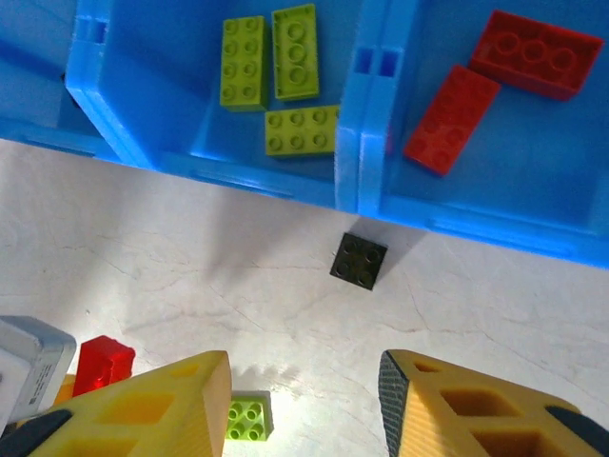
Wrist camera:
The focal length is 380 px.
The tray — depth? (Unit: inches) Format: JSON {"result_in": 7}
Wider than 0.7 inches? I mean the black brick. Format: JSON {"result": true}
What depth would a depth sensor at the camera report for the black brick? (Unit: inches) Format: JSON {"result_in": 10}
In the actual world, the black brick at (360, 260) is how far from the tray at (362, 143)? (Unit: inches) Format: JSON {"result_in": 4}
